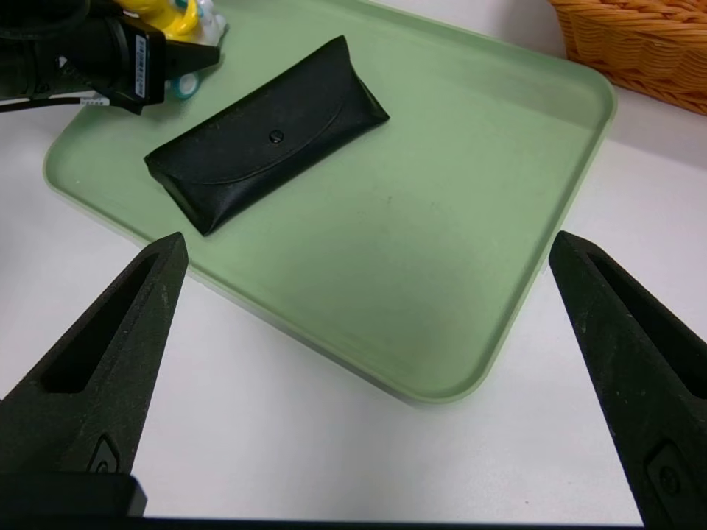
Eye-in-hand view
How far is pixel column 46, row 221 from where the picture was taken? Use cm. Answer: 37.2 centimeters.
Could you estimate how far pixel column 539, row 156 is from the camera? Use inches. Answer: 13.5 inches.
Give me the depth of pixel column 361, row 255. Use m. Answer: 0.329 meters.
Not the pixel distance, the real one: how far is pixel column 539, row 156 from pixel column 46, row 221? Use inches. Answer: 15.0 inches.
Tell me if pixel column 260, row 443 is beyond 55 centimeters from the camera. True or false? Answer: False.
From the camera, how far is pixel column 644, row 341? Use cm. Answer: 8.3 centimeters.
